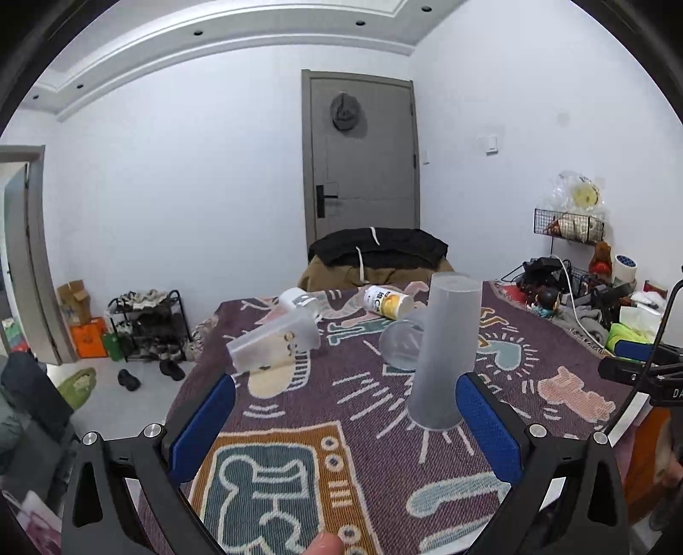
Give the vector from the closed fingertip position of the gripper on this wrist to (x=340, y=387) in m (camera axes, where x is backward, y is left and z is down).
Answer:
(-0.247, 0.005, 0.102)

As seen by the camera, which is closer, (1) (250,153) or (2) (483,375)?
(2) (483,375)

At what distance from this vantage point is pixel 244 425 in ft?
0.979

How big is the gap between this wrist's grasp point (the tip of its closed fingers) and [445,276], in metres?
0.188

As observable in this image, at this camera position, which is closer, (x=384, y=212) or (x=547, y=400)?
(x=547, y=400)

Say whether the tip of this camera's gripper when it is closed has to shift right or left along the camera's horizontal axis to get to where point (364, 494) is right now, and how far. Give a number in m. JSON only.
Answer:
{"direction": "right", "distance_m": 0.021}

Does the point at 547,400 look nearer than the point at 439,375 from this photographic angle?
No

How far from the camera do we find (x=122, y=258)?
152.0 centimetres

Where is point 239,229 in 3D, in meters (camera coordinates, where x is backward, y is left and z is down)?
(-1.710, 0.733, -0.471)

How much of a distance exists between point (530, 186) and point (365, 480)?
4.034ft

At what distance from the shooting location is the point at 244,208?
1.669m

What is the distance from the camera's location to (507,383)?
0.344 m

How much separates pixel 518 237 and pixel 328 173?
1306 mm

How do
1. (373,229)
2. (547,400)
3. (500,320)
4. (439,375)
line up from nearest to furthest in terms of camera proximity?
(439,375) < (547,400) < (500,320) < (373,229)

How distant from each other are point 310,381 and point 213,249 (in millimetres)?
1648

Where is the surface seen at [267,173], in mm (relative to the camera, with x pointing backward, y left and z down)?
(-1625, 528, -853)

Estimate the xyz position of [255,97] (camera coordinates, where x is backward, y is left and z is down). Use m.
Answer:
(-1.403, 0.627, -1.415)

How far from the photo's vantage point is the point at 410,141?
1748 mm

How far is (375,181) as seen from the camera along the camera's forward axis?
5.929 ft

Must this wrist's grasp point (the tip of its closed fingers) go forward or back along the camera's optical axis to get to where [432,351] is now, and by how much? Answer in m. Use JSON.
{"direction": "forward", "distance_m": 0.138}

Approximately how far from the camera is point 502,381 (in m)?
0.351

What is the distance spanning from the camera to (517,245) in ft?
3.377

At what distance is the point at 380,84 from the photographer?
60.36 inches

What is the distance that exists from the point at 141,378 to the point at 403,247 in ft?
6.300

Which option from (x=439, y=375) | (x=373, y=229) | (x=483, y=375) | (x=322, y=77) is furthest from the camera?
(x=322, y=77)

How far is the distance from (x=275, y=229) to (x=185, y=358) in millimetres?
1171

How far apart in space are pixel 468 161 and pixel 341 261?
3.439 feet
